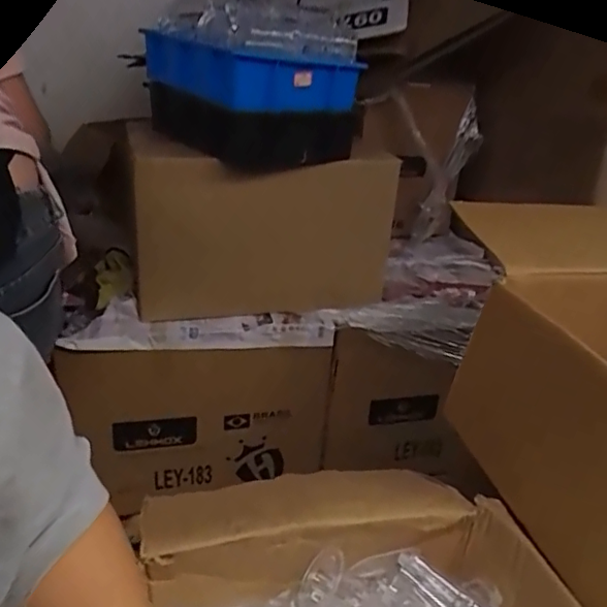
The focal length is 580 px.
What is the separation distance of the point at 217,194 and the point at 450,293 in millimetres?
583

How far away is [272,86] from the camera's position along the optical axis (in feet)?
2.927

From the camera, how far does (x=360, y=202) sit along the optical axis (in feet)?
3.298

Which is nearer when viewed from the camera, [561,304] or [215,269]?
[561,304]

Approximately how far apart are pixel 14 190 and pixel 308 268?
0.522 meters

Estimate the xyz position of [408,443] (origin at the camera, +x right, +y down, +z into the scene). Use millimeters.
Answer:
(239, 318, 1309)

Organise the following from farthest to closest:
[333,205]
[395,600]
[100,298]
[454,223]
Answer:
[454,223] → [100,298] → [333,205] → [395,600]

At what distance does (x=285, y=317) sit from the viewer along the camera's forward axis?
3.762ft

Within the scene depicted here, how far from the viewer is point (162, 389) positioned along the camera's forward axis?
1.106 m

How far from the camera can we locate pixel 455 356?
1.202 metres

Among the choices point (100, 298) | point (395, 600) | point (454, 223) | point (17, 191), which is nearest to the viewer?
point (395, 600)

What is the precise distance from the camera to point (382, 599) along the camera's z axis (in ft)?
1.981

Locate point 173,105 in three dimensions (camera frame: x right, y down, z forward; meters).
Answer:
(-0.252, -0.385, 1.120)

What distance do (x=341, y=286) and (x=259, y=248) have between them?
0.590 feet

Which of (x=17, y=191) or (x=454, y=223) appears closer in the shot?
(x=17, y=191)

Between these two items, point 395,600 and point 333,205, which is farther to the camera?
point 333,205

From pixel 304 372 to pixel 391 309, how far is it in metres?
0.220

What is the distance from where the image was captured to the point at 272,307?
3.602 feet

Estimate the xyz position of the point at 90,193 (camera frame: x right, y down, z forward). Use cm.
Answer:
(-57.9, -29.9, 156.3)

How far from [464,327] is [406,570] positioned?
0.649m

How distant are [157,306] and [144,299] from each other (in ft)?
0.098

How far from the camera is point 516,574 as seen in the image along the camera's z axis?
0.594 m

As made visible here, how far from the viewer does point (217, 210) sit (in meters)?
1.038
